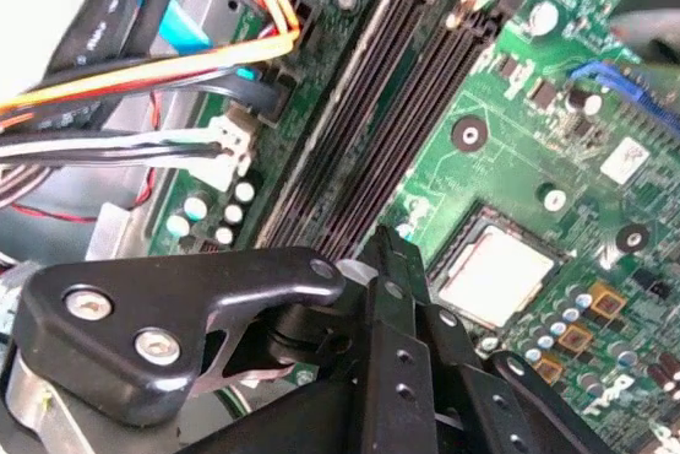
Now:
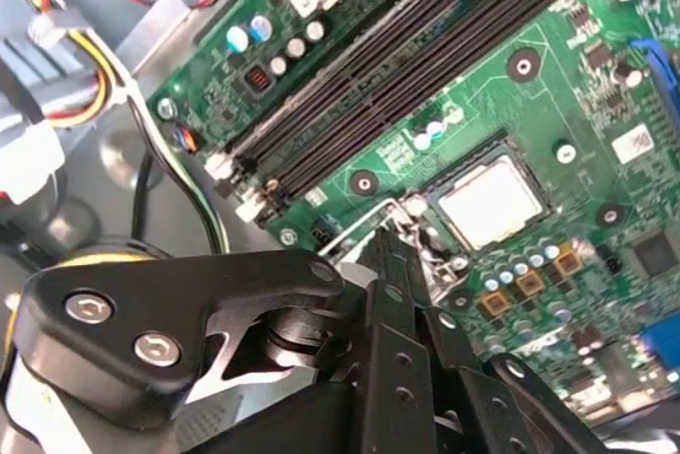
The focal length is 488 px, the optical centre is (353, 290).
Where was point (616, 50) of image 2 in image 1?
[561, 81]
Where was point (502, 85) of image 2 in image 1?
[456, 160]
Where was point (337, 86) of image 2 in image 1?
[290, 228]
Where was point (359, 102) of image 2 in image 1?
[318, 234]
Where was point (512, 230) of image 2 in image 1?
[530, 294]
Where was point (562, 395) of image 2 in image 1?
[667, 432]
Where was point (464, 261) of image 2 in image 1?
[494, 340]
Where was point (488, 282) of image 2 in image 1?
[528, 353]
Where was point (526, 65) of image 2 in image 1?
[472, 133]
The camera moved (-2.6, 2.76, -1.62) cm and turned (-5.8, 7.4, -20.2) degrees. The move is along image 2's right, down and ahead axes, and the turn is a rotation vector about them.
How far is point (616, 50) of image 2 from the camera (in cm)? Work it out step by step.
Match in image 1: (561, 81)
Lens distortion: small
Corrected for the turn = (561, 81) rotated by (5.8, -7.4, 20.2) degrees = (564, 109)
Disparity in y = 109 - 50 = 59 px
Pixels from centre = 109 - 290 = -181 px
Depth = (focal length * move down - pixels from centre * move ahead) / disparity = (488 * 2.76 - (-181) * (-1.62)) / 59 = (1346.88 - 293.22) / 59 = 1053.66 / 59 = 17.9 cm
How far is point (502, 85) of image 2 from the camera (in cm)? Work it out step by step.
Match in image 1: (456, 160)
Lens distortion: small
Corrected for the turn = (456, 160) rotated by (5.8, -7.4, 20.2) degrees = (442, 144)
Disparity in x = 442 - 502 = -60 px
Pixels from centre = 442 - 353 = 89 px
Depth = (focal length * move right - pixels from centre * move ahead) / disparity = (488 * (-2.6) - 89 * (-1.62)) / (-60) = (-1268.8 - (-144.18)) / (-60) = -1124.62 / (-60) = 18.7 cm
